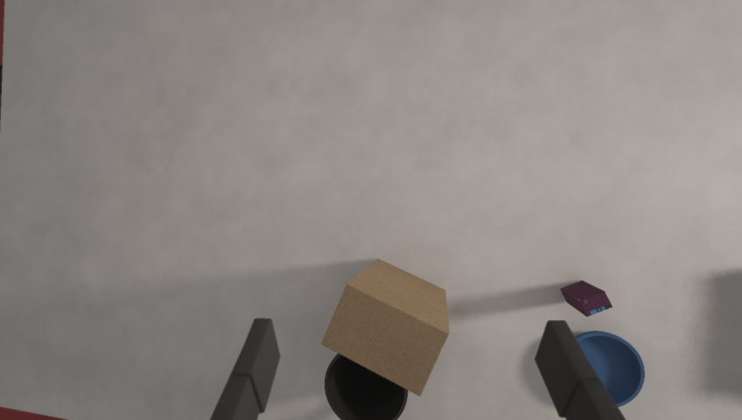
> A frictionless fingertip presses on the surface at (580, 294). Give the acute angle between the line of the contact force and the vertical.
approximately 90°
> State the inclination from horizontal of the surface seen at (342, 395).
approximately 88°
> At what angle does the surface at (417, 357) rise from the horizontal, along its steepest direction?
approximately 0°
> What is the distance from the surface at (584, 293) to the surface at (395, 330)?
approximately 0.20 m
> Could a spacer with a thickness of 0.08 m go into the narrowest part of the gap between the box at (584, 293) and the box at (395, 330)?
yep
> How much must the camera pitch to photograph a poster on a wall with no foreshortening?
approximately 79°
